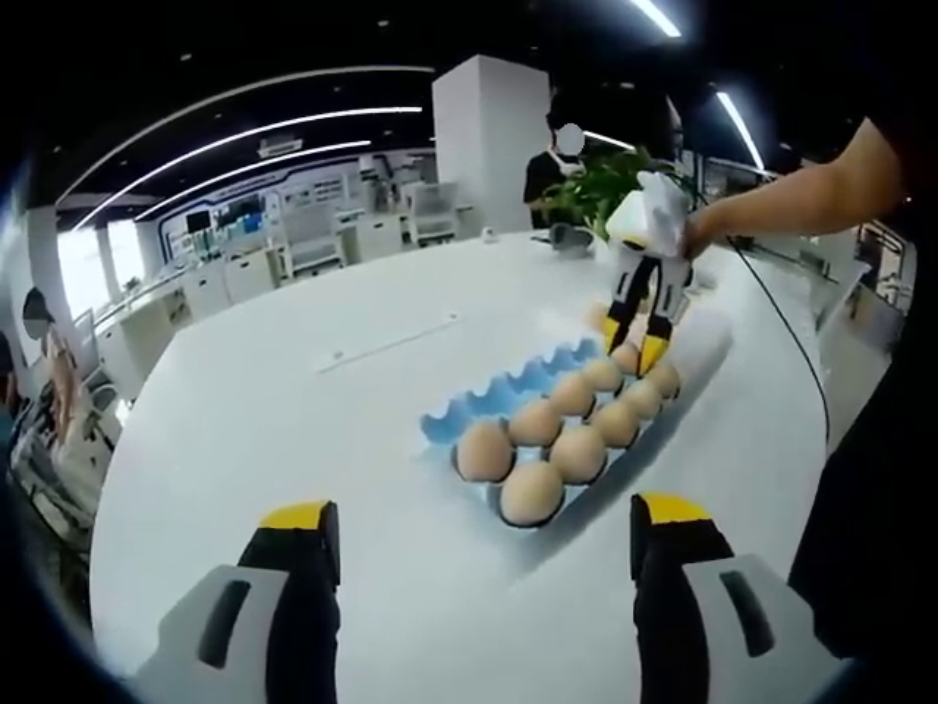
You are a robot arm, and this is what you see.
The tan egg at (535, 426) has a width of 43 mm.
Ranking the plant at (594, 191) and the blue egg tray by depth, the farther comes out as the plant.
The distance between the camera and the tan egg at (535, 426) comes out to 235 mm.
